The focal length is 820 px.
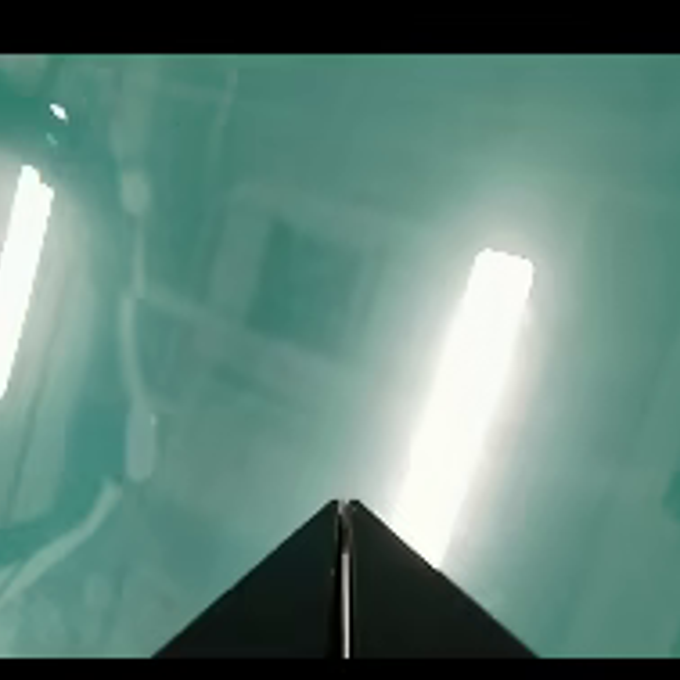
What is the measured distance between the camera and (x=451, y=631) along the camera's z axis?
0.107m

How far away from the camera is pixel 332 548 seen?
139mm

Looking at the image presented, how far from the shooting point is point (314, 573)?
0.127 m

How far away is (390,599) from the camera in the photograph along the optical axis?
0.118 metres

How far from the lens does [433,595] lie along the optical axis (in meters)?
0.119

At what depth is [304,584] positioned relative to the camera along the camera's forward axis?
12.3 centimetres

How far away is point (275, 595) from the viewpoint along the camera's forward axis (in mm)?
118

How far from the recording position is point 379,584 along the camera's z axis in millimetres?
123

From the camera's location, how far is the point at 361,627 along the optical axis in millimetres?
113
